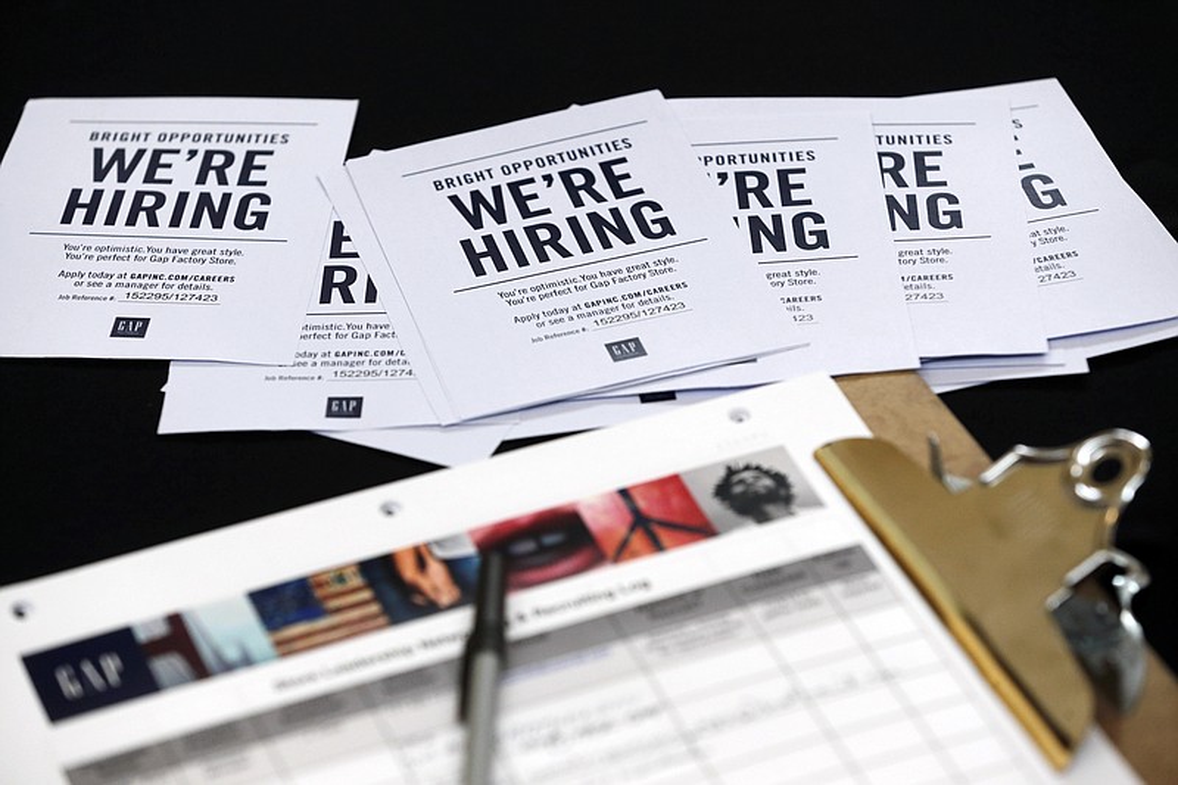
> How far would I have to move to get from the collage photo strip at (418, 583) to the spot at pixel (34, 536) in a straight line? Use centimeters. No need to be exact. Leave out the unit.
13
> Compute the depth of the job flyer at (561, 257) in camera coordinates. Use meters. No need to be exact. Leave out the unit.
0.71
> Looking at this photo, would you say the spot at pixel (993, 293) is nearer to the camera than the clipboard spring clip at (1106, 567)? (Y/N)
N.
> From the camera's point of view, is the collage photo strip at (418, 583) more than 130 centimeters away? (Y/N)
N.
